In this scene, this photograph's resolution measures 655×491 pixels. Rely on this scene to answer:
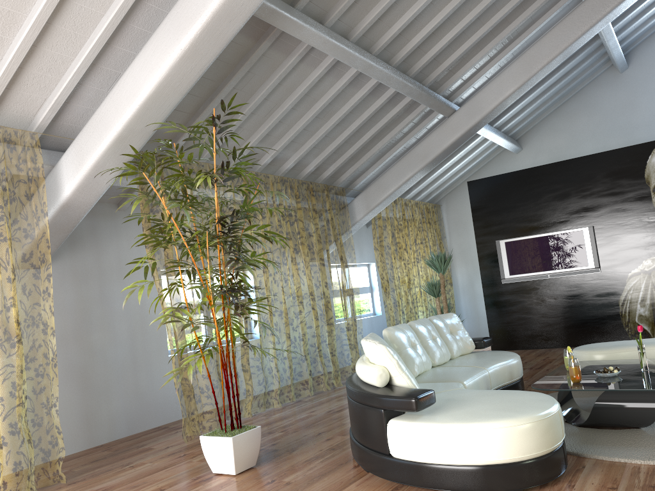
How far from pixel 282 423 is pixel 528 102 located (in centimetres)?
642

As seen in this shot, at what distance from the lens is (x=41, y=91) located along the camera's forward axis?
13.5ft

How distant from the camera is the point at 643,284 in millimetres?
7410

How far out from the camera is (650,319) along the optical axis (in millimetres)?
7367

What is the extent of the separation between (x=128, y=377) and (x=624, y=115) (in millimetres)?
8259

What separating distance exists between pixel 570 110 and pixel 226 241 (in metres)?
7.62

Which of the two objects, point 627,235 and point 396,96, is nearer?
point 396,96

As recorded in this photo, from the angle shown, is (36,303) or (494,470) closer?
(494,470)

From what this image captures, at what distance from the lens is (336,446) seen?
4.18m

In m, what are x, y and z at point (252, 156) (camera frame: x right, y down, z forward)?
(-0.83, -0.98, 6.27)

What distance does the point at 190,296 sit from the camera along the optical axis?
377 inches

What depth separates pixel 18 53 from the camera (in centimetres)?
368

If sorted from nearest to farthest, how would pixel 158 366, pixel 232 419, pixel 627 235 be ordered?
pixel 232 419
pixel 158 366
pixel 627 235

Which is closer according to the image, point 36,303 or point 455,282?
point 36,303

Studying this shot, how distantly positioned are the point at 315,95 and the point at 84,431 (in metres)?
3.90

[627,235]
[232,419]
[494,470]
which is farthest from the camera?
[627,235]

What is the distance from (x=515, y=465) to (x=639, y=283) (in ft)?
18.4

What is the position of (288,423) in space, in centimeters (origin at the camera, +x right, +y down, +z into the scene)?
(-36, 162, 517)

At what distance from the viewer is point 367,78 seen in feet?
19.9

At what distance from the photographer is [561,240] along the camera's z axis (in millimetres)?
7927

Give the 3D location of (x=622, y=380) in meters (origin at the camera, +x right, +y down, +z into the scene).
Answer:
(1.99, 0.91, 3.82)

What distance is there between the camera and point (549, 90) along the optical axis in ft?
28.8

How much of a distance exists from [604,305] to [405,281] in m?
11.7
